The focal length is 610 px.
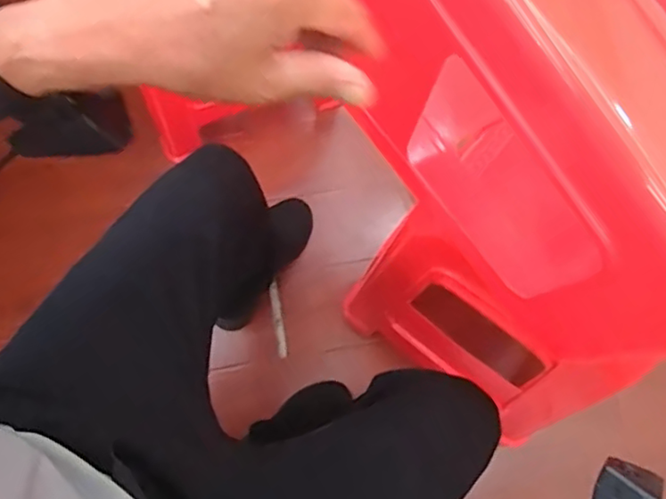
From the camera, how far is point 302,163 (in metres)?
1.179

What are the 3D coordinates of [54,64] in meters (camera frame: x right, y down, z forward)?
(-0.127, -0.084, 0.276)

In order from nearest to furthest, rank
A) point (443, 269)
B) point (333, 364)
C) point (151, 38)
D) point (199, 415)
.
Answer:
1. point (151, 38)
2. point (199, 415)
3. point (443, 269)
4. point (333, 364)

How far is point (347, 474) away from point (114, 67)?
1.444 ft

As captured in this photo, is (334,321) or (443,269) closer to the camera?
(443,269)

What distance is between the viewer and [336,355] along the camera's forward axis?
3.471 feet

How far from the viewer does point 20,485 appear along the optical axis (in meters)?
0.383

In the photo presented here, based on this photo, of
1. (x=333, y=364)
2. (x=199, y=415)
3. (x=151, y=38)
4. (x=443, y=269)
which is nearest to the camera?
(x=151, y=38)

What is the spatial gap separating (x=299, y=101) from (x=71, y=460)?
90.1 centimetres

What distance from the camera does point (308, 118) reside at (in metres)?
1.193

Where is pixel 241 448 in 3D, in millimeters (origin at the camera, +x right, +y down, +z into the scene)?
(-86, 187, 568)

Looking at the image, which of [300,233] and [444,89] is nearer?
[444,89]

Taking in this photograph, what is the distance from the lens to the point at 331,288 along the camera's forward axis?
43.65 inches

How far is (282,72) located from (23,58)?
4.64 inches

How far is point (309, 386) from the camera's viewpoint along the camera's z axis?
1.041 meters

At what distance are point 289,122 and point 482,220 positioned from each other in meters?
0.668

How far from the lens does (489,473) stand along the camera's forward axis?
103.6 centimetres

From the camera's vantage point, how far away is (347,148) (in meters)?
1.182

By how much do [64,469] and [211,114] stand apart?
2.421 ft

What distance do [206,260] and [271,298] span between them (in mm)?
504

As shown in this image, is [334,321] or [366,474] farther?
[334,321]

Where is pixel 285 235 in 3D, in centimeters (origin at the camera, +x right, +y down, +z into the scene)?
(-8.5, -2.5, 109.0)

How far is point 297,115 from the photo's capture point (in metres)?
1.195
